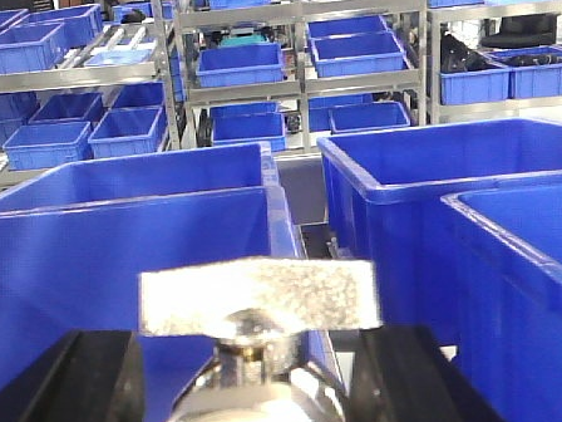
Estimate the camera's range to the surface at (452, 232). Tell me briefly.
Approximately 566 mm.
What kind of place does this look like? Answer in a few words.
A warehouse or industrial storage area
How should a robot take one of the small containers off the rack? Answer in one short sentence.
Grip it firmly by the rim and keep it level while sliding it out, so that nothing inside spills.
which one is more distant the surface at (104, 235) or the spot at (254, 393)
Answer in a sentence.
That's the surface at (104, 235).
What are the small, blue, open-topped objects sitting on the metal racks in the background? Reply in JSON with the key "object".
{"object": "plastic storage bins"}
